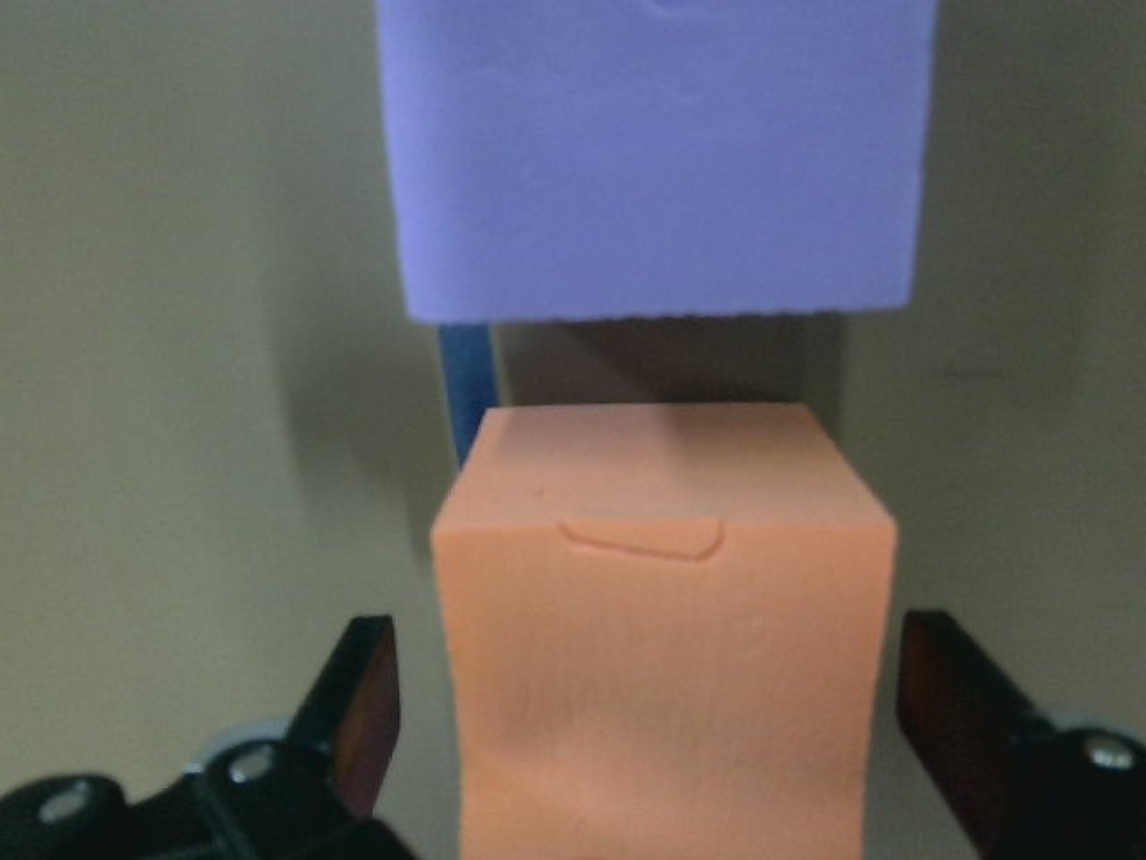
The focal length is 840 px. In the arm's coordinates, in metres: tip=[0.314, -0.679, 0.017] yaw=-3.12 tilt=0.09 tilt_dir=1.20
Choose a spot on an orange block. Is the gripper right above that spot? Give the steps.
Orange block: pixel (661, 627)
Going straight down, the gripper lands at: (647, 630)
Offset right in the image ≈ 0.002 m
Offset up in the image ≈ 0.025 m
Image right, in the arm's axes = (cos(yaw), sin(yaw)) = (cos(-3.12), sin(-3.12)) = (-1.000, -0.022)
Image up, in the arm's axes = (-sin(yaw), cos(yaw)) = (0.022, -1.000)
Move = offset right × image right + offset up × image up = 0.002 × (-1.000, -0.022) + 0.025 × (0.022, -1.000) = (-0.001, -0.025) m
New position = tip + move = (0.314, -0.679) + (-0.001, -0.025) = (0.313, -0.704) m
Distance to move = √((-0.001)² + (-0.025)²) = 0.025 m
Lined up (within 0.02 m)? 0.025 ≥ 0.02, so no
